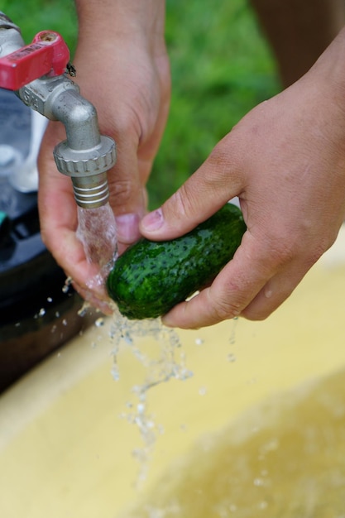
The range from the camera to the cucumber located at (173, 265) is 0.69 m.
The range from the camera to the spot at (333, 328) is 0.92 m.
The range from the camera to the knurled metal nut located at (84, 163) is 0.62 m.
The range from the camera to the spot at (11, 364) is 0.87 m.
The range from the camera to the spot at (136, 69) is 0.74 m.
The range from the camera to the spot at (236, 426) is 0.90 m.
